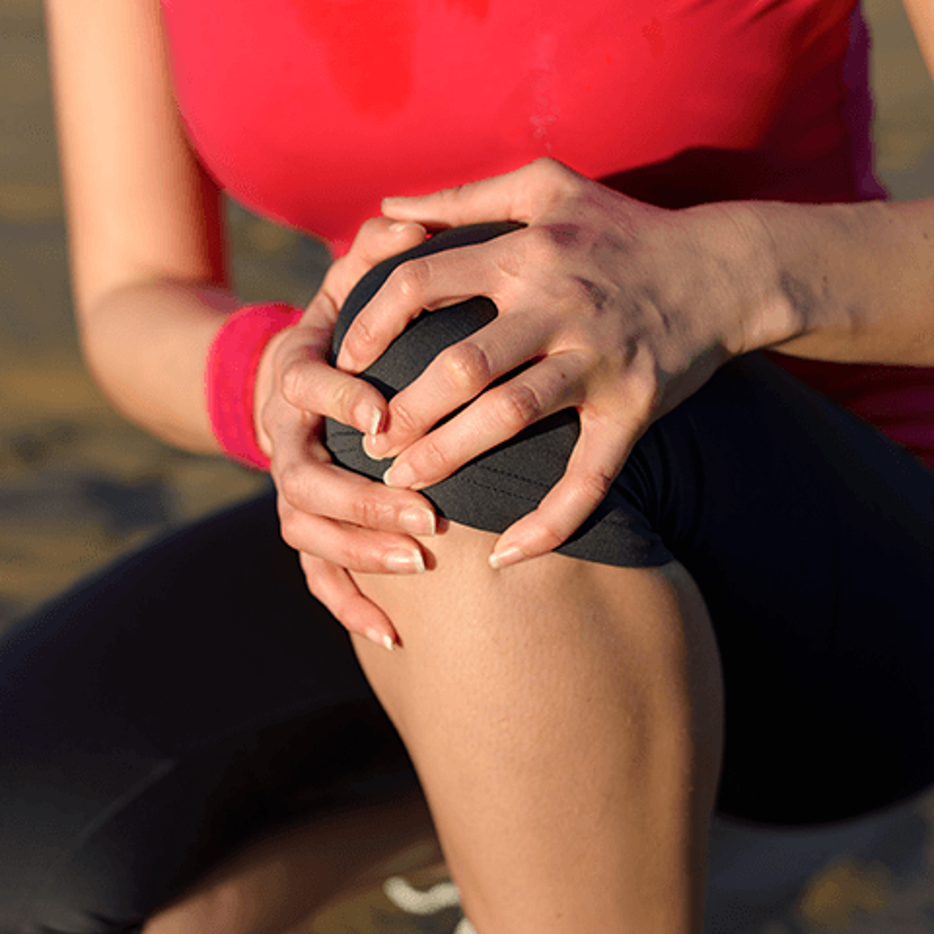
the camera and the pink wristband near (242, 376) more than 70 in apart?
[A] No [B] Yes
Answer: A
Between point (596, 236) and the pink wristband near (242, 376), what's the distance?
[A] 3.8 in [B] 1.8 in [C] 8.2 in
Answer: C
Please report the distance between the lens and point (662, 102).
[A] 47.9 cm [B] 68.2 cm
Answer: B
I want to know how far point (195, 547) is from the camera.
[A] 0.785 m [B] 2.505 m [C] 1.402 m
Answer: A
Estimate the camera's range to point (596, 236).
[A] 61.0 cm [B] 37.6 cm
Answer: A
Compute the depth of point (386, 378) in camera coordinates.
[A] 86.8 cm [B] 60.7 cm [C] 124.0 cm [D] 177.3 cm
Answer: B
